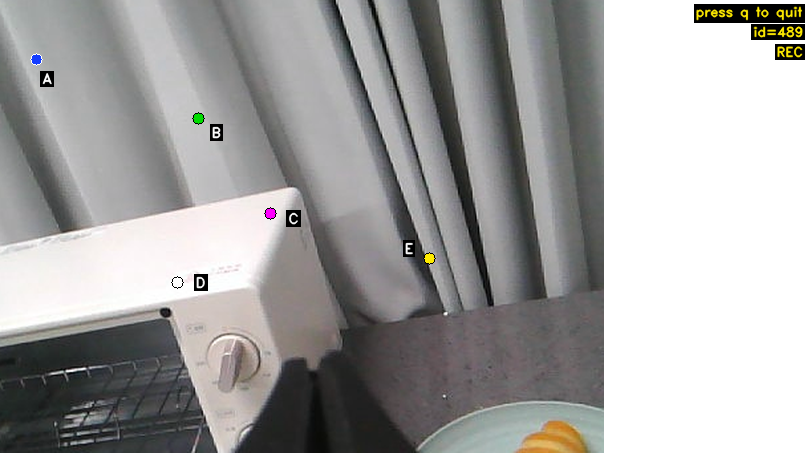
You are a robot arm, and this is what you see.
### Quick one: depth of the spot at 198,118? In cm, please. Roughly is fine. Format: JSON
{"estimate_cm": 70}

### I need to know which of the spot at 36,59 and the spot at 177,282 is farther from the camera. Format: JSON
{"estimate": "spot at 36,59"}

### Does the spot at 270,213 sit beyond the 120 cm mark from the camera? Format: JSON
{"estimate": false}

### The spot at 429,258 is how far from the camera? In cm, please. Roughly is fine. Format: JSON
{"estimate_cm": 73}

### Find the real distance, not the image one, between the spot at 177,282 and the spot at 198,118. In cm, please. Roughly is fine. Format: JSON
{"estimate_cm": 28}

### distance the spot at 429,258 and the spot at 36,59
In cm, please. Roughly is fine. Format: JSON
{"estimate_cm": 48}

